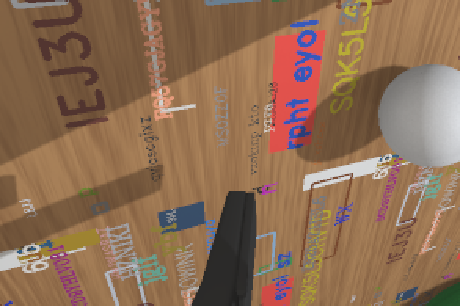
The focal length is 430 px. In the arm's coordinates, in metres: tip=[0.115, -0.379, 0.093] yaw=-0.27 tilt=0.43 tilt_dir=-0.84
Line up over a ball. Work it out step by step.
Ball: pixel (432, 115)
Where the gripper would land: (291, 62)
Offset right in the picture ≈ 0.043 m
Offset up in the picture ≈ -0.013 m
Picture right, in the arm's axes = (cos(yaw), sin(yaw)) = (cos(-0.27), sin(-0.27)) = (0.964, -0.267)
Picture up, in the arm's axes = (-sin(yaw), cos(yaw)) = (0.267, 0.964)
Move = offset right × picture right + offset up × picture up = 0.043 × (0.964, -0.267) + (-0.013) × (0.267, 0.964) = (0.038, -0.024) m
Target = tip + move = (0.115, -0.379) + (0.038, -0.024) = (0.153, -0.403) m
Length of the move = √(0.038² + (-0.024)²) = 0.045 m
Lined up already (within 0.02 m)? 0.045 ≥ 0.02, so no
